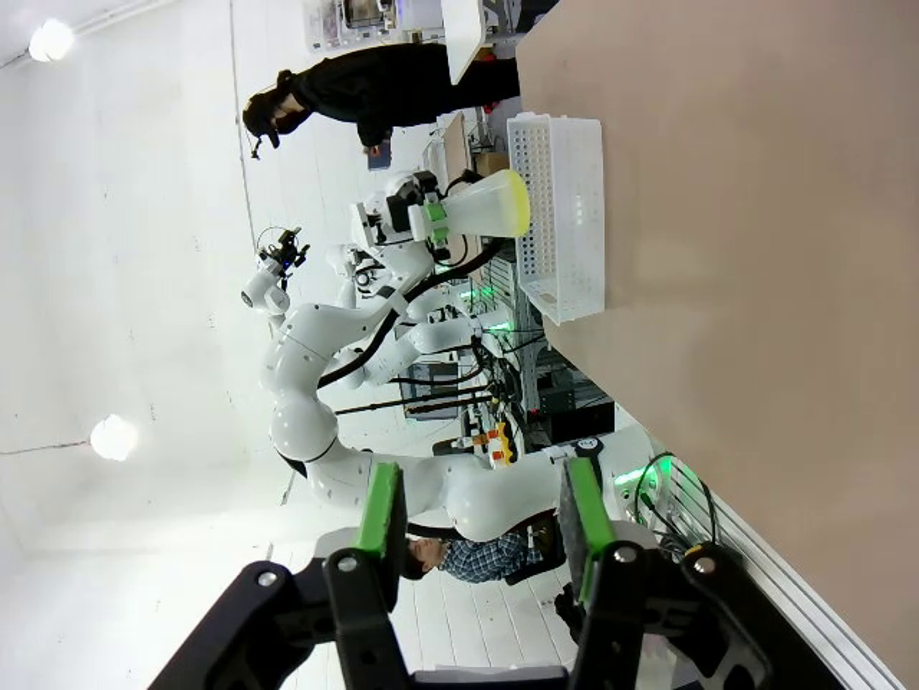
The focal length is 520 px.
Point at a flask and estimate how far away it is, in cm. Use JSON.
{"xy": [481, 210], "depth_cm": 74.1}
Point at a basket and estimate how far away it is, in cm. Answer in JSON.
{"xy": [567, 216], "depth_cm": 66.7}
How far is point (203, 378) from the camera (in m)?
4.587
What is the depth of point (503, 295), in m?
2.070
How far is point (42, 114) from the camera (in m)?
3.318
